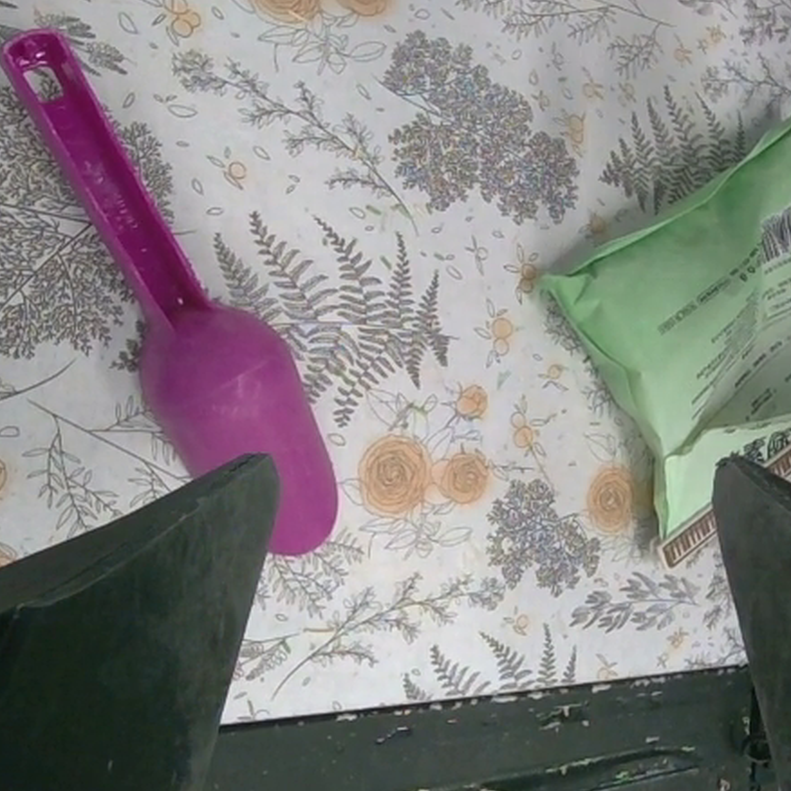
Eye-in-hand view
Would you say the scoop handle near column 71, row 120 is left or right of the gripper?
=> left
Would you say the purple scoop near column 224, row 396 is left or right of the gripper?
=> left
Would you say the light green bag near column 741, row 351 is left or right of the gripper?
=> right
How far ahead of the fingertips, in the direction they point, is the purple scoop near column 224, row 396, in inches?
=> 4.0 in
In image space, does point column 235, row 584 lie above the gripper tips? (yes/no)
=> no
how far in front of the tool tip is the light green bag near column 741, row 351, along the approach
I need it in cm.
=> 23.8 cm
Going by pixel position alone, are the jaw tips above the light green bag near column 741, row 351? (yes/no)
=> no
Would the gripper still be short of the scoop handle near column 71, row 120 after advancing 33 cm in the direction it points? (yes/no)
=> no
